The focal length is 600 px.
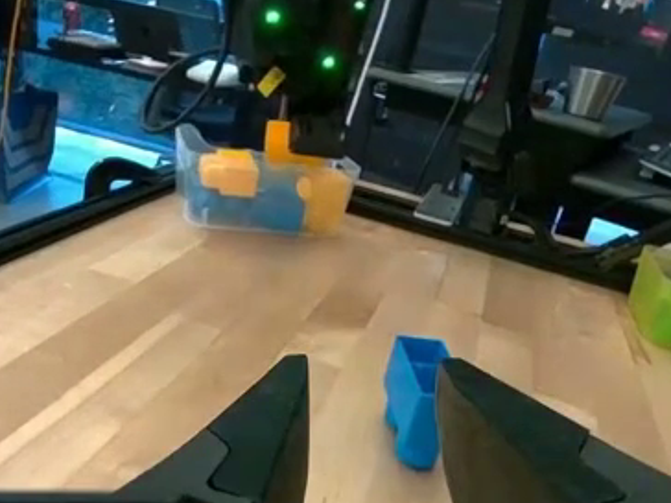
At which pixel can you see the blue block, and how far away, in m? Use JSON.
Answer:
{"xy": [415, 397], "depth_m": 0.352}

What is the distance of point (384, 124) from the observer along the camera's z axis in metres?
1.26

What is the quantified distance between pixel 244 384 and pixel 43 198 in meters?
2.79

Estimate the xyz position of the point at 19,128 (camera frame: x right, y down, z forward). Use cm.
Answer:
(-147.7, -57.6, 272.6)

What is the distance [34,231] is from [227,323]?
20.2cm

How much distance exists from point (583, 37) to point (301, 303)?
101.0cm

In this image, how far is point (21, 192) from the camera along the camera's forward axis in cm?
281.6

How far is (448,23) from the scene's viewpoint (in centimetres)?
187.5

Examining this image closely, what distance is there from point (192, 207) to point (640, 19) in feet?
3.61

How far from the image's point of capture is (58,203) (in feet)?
9.12

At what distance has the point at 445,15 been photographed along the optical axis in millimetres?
1868

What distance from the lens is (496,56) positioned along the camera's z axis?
0.68m

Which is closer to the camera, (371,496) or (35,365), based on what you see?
(371,496)

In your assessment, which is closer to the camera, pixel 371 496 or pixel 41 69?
pixel 371 496

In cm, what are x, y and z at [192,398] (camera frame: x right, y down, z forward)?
(-9.2, 9.4, 37.2)

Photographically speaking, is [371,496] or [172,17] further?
[172,17]

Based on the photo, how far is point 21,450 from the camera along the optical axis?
0.990 ft

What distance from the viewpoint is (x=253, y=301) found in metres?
0.51
